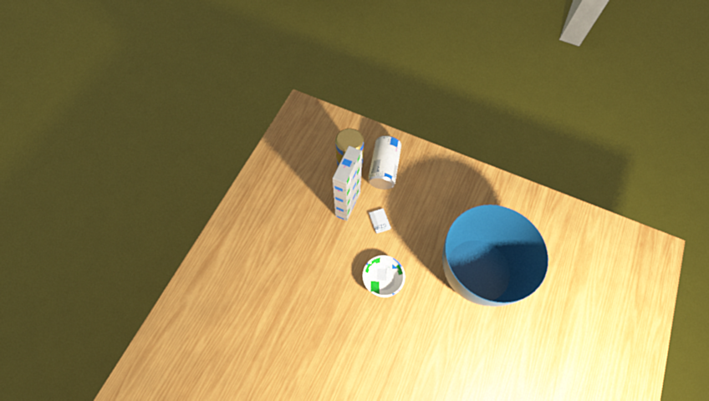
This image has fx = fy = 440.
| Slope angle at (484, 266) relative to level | 0 deg |
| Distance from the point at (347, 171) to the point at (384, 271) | 267 mm |
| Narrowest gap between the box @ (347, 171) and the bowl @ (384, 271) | 119 mm |
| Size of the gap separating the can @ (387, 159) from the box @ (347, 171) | 26 mm |
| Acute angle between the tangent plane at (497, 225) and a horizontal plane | 77 deg |
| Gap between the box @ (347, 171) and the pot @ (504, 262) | 225 mm |
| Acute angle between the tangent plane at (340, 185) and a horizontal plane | 89 deg |
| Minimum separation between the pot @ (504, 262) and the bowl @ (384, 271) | 87 mm |
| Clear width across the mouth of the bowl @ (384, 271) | 88 mm |
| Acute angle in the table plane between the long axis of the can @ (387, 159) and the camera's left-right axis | 79 deg |
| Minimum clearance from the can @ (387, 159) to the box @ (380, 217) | 53 mm |
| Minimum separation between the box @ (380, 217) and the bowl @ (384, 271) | 68 mm |
